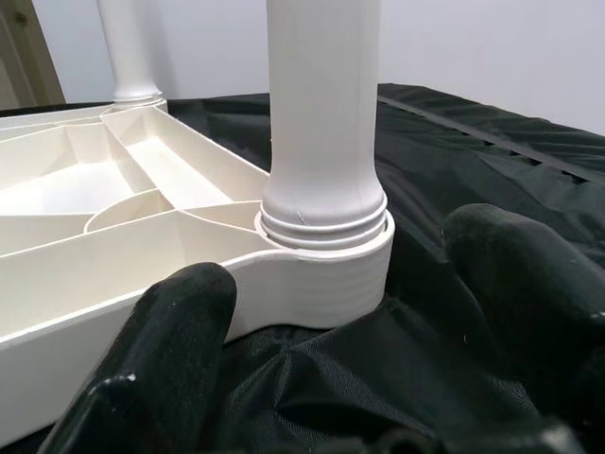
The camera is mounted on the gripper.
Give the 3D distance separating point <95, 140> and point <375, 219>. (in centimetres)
about 27.3 cm
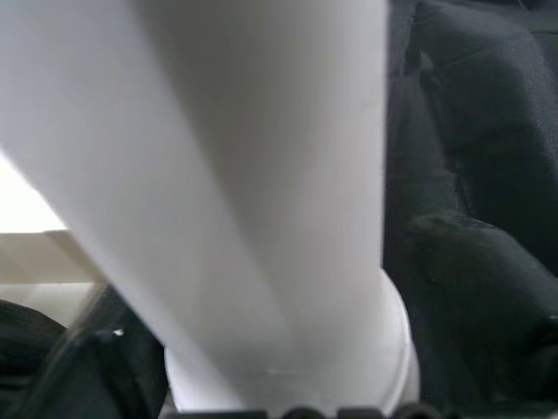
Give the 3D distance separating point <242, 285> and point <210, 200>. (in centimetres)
about 2.2 cm
